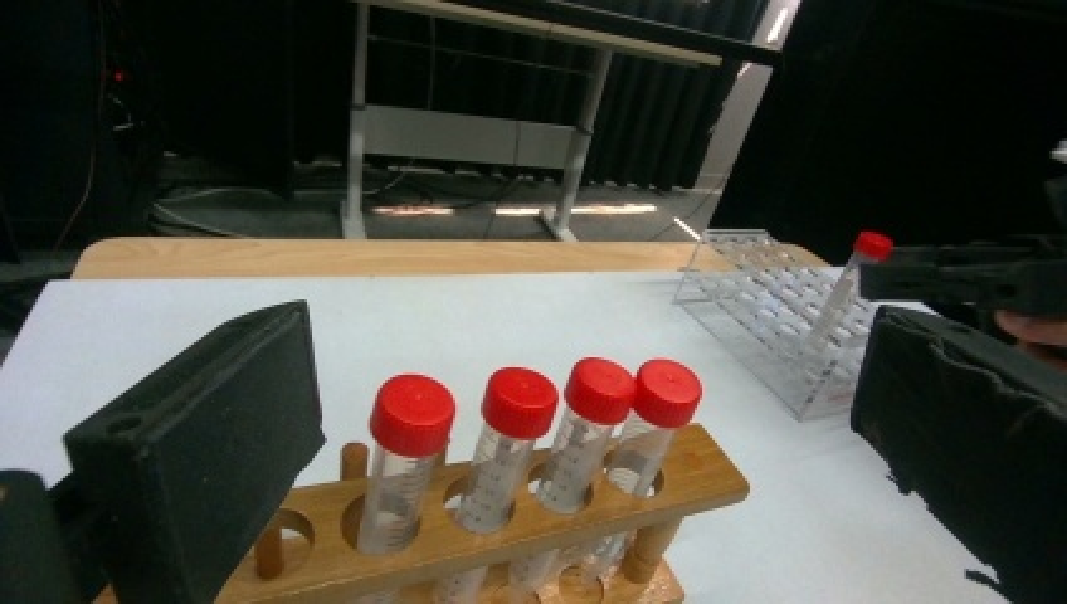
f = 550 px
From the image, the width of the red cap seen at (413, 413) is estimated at 1.9 cm.
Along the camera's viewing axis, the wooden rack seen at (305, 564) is 14.6 cm out.
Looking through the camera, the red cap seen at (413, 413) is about 13.8 cm away.
